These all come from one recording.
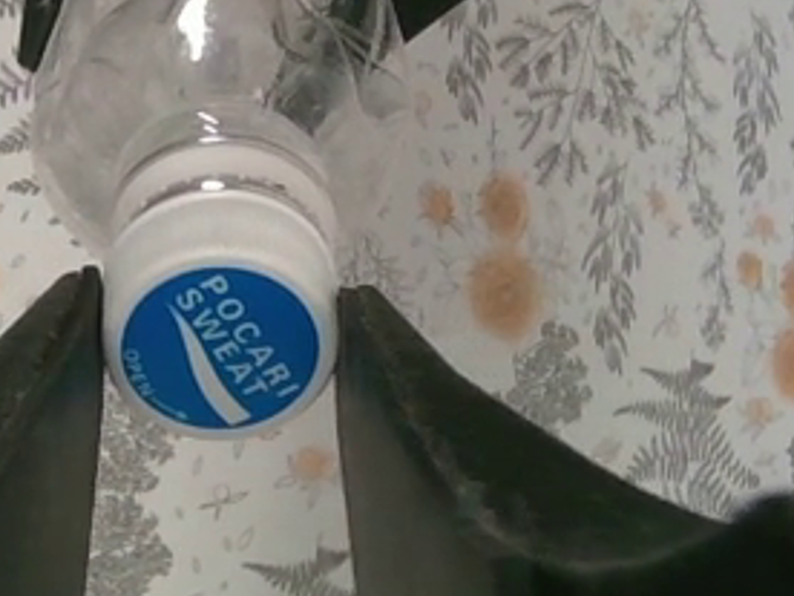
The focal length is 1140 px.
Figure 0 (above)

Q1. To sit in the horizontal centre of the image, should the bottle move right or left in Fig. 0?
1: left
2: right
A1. 2: right

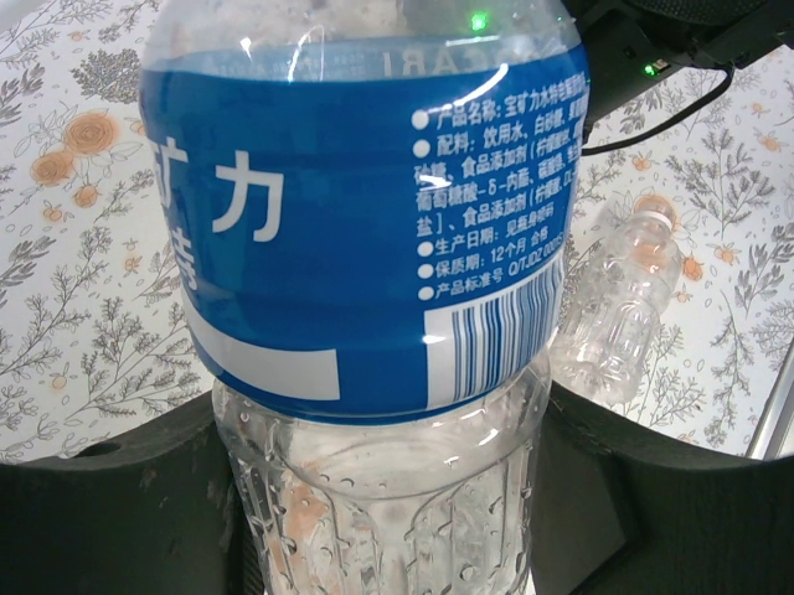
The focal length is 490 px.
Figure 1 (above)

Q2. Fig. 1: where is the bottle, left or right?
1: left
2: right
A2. 2: right

